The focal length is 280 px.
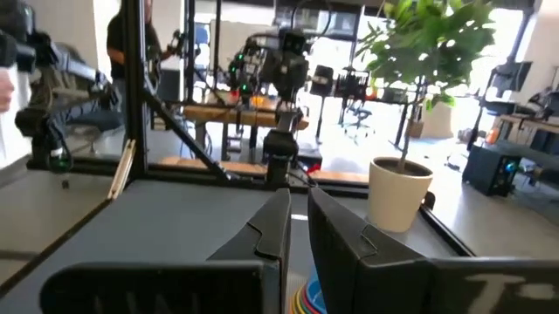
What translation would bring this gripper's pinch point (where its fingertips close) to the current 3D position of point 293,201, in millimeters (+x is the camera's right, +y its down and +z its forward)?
(33, 93, 604)

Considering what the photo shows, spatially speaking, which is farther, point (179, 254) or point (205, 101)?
point (205, 101)

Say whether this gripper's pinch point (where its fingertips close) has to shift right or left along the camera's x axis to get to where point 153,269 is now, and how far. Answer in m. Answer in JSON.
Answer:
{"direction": "left", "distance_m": 0.026}

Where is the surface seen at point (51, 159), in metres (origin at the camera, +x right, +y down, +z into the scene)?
(-0.648, 0.005, 0.809)

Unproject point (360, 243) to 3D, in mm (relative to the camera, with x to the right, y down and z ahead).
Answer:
(19, 20, 65)

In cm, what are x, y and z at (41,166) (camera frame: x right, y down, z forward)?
(-67.2, 2.5, 80.4)

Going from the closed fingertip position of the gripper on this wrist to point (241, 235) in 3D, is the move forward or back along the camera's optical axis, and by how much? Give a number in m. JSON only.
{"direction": "back", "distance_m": 0.040}

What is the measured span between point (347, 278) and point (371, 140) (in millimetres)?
4736

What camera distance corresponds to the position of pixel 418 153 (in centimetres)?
457.3

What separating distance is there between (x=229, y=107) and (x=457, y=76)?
1785 mm

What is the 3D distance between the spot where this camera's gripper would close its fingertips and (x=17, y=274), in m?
0.51

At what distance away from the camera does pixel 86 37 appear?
333.8 cm

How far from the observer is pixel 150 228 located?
0.55 meters

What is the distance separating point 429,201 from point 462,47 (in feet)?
1.47

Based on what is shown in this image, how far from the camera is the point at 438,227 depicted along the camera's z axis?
2.119ft

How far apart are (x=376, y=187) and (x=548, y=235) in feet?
10.18

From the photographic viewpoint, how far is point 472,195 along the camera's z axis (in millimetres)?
3360

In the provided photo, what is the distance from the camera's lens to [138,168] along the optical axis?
31.25 inches

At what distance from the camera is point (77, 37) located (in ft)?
10.92

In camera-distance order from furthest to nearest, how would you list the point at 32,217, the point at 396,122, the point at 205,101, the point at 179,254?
the point at 396,122, the point at 205,101, the point at 32,217, the point at 179,254

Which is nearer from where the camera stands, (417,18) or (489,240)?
(417,18)

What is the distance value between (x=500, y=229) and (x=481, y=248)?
0.55 m

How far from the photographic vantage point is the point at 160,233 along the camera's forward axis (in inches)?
20.99

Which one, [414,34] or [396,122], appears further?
[396,122]

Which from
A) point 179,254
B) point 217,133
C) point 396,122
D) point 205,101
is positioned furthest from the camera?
point 396,122

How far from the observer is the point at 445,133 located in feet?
15.38

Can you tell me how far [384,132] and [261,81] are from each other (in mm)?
4434
